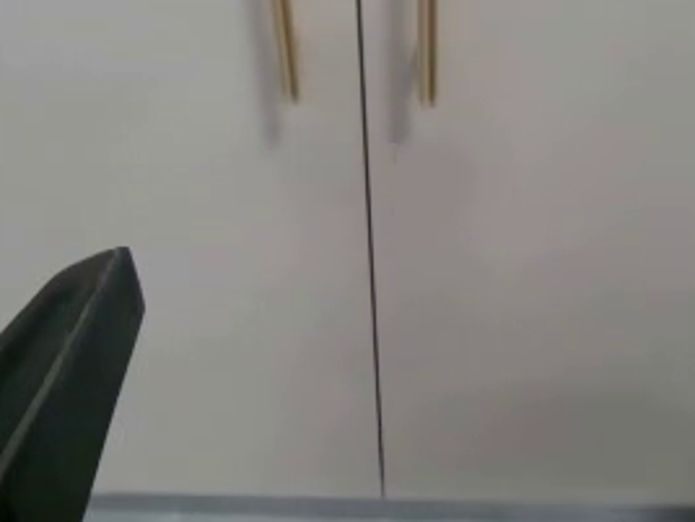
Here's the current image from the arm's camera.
The cupboard doors @ (x=346, y=144) — depth? Round it. 22 inches.
Pixel (x=273, y=214) — depth? Round it. 23 inches.
Pixel (x=299, y=193) — depth? Round it. 23 inches.
Pixel (x=548, y=276) — depth? Round it. 24 inches.
